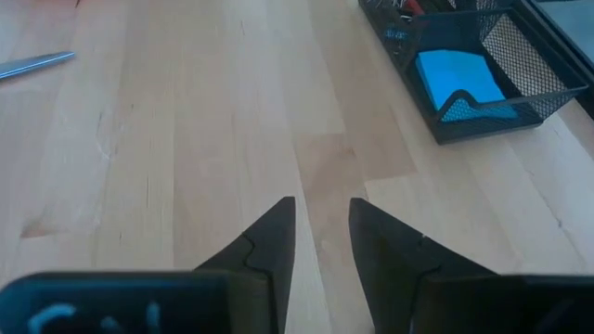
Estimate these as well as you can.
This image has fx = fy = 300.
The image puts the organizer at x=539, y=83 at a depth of 10 inches.
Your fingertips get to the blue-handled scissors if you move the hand 10 inches left, 2 inches up and 7 inches forward.
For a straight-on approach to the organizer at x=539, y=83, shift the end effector 8 inches right and 1 inch up.
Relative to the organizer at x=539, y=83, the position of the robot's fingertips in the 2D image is lower.
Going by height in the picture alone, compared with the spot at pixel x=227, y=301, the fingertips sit higher.
